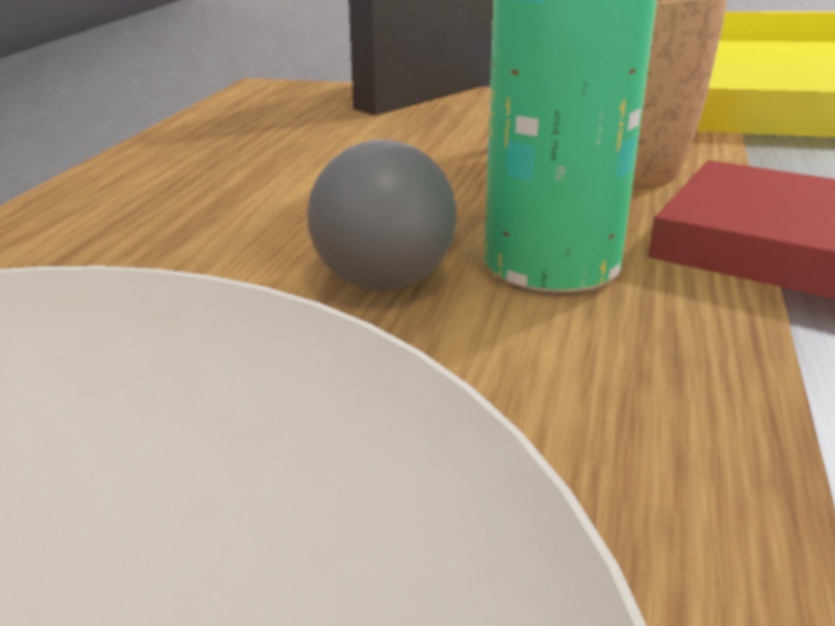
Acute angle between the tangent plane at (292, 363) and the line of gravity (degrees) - 23 degrees
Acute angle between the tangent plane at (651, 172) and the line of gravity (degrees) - 12 degrees
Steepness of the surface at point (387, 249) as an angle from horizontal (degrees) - 88 degrees
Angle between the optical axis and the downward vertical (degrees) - 60 degrees
